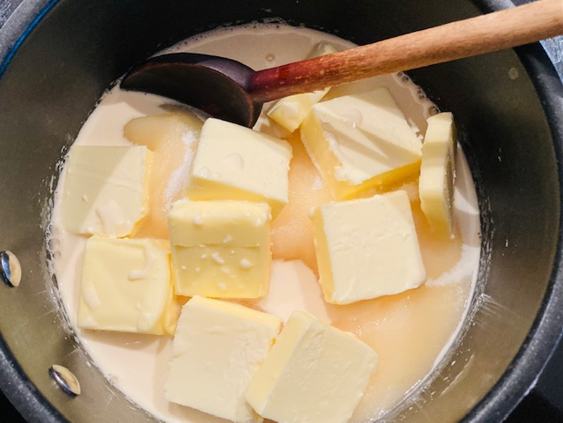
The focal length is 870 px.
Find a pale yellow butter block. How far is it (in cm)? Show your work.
Position in the image: (439, 172)
Opposite edges: (438, 233), (440, 113)
Span in the image = sqrt((440 - 438)^2 + (233 - 113)^2) = 120 px
Physical span: about 4.5 cm
Distance from the camera = focal length * physical span / span in the image = 870 * 4.5 / 120 = 32.6 cm
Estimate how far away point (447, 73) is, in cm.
34.1
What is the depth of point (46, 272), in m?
0.345
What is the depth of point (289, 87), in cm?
32.3
